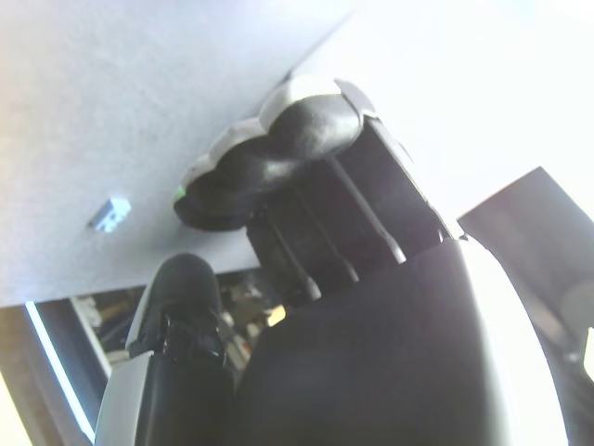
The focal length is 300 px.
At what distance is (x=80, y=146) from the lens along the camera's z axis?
194mm

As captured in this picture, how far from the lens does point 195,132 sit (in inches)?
9.64

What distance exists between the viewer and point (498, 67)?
202mm

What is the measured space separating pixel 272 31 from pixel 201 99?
6.8 centimetres

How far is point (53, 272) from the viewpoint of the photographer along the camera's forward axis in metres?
0.290

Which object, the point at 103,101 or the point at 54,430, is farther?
the point at 54,430

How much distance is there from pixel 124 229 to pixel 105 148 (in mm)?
118

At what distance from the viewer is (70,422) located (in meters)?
0.451

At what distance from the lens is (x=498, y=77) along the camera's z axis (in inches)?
7.95

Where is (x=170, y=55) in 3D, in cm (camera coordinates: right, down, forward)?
(-8.6, -10.7, 17.8)

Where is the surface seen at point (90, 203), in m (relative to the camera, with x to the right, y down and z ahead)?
(-0.181, -0.027, 0.242)

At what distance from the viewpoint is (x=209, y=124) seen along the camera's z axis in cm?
24.4

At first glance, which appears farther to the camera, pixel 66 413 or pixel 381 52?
pixel 66 413

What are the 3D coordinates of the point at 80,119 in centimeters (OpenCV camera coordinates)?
(-14.0, -7.0, 17.8)

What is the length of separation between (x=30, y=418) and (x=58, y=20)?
538mm

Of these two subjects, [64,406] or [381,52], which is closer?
[381,52]

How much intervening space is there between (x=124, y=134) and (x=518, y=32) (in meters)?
0.272

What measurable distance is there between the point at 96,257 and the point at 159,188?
0.113 metres

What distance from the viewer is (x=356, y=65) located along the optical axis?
230mm

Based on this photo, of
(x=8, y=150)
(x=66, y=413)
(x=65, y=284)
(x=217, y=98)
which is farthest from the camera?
(x=66, y=413)

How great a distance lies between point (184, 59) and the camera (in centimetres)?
18.5

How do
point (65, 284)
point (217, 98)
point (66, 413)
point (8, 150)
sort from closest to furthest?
point (8, 150) → point (217, 98) → point (65, 284) → point (66, 413)

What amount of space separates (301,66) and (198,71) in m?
0.084
